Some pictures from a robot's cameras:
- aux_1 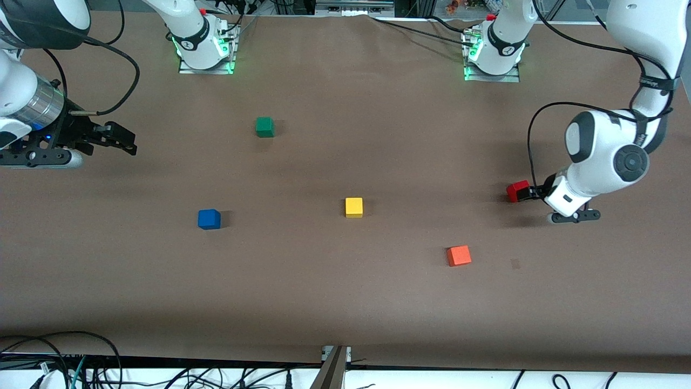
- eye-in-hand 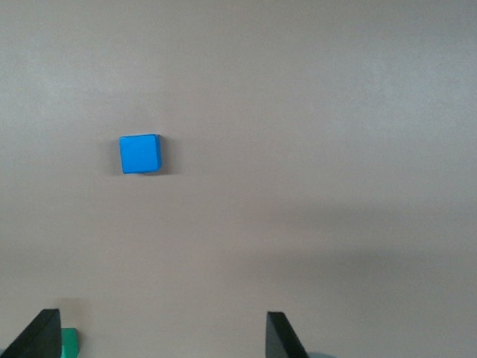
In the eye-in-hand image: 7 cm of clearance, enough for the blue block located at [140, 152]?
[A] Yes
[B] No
A
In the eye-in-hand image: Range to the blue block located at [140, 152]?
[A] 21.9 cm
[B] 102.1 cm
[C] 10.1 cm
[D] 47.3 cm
D
